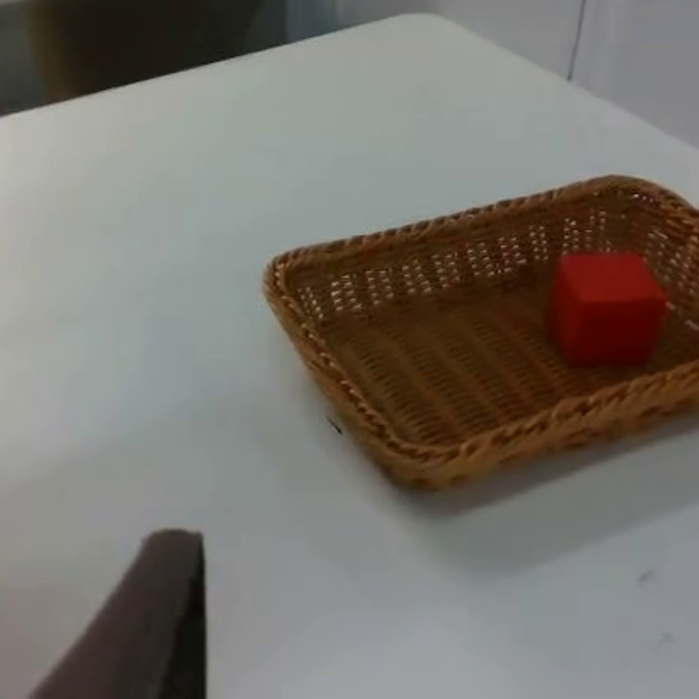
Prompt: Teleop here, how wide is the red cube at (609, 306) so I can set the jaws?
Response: 6.4 centimetres

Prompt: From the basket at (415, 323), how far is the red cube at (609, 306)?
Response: 12.1 centimetres

